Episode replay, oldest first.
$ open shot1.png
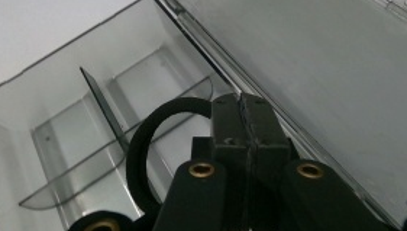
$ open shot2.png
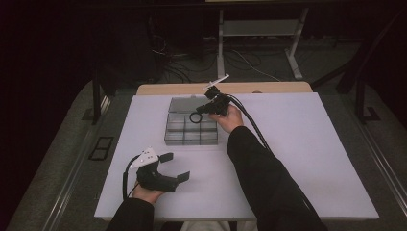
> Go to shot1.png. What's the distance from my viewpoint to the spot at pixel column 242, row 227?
Its depth is about 3.3 in.
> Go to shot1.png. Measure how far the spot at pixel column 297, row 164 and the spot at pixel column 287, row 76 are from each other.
Straight line: 4.9 in.
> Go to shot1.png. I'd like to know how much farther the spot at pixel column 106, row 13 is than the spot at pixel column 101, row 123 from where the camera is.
Around 1.9 in, I think.
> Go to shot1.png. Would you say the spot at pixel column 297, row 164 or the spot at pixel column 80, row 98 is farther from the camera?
That would be the spot at pixel column 80, row 98.
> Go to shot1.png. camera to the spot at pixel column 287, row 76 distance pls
7.5 in or so.
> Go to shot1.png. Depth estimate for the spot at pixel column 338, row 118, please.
I'd estimate 6.8 in.
